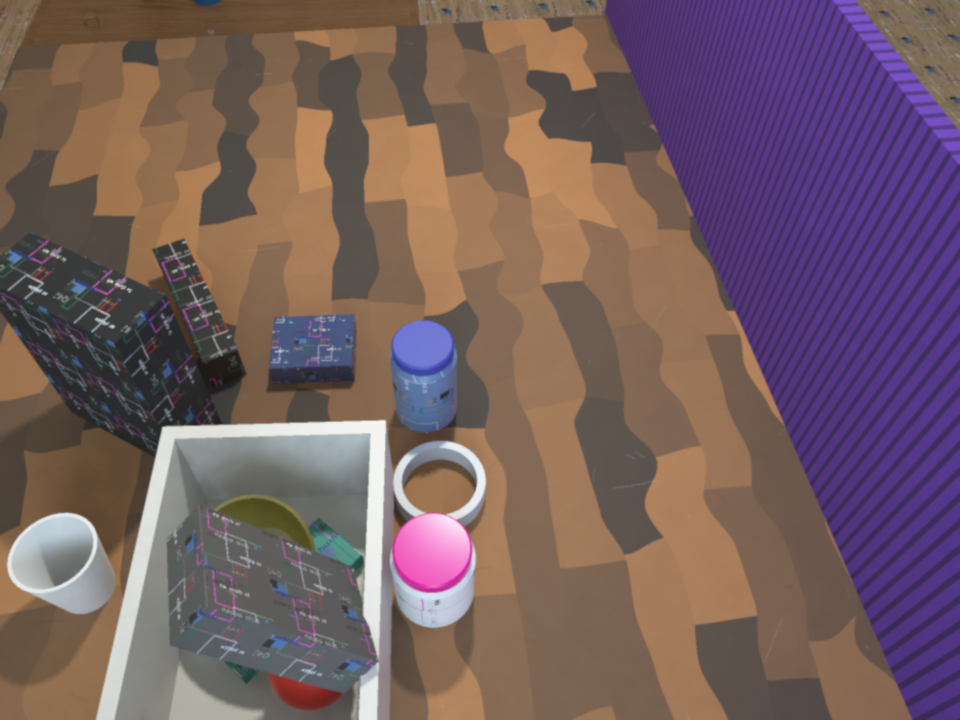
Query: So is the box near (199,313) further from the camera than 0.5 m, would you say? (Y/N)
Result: Y.
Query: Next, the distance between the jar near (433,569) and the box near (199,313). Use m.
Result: 0.423
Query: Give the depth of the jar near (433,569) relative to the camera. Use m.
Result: 0.669
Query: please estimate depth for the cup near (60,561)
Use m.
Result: 0.740
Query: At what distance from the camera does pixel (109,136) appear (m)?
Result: 1.154
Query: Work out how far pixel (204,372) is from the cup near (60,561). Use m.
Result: 0.250
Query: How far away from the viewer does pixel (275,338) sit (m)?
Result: 0.897
